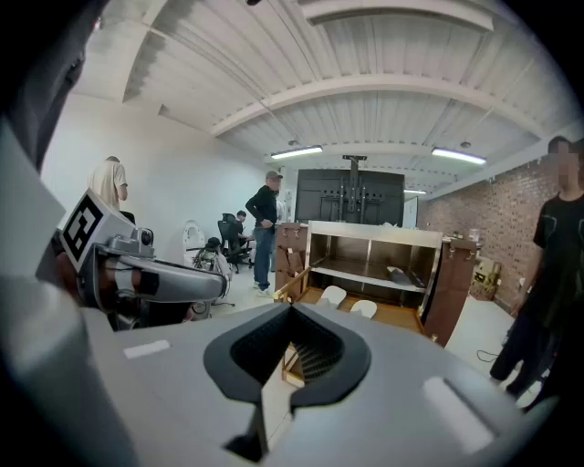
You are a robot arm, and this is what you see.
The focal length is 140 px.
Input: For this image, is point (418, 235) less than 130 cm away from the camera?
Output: Yes.
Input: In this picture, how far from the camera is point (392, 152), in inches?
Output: 88.2
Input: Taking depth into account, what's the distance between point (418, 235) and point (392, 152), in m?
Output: 2.770
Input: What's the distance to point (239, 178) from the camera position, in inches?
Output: 117.7
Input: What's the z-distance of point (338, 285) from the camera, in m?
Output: 1.235
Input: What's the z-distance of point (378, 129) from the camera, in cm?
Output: 189.6
